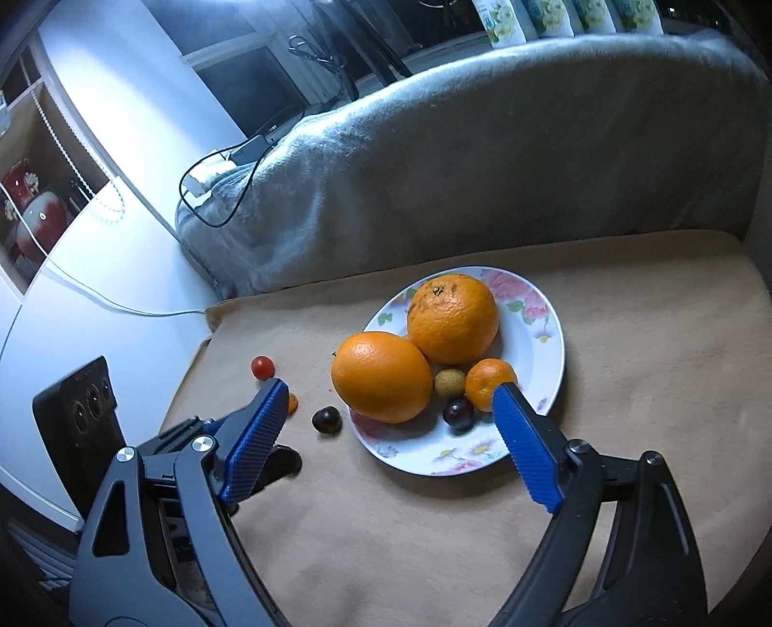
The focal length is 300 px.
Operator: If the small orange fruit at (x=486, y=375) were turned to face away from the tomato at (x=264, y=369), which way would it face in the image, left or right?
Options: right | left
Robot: right
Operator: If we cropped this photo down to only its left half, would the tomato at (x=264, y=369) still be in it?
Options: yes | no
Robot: yes
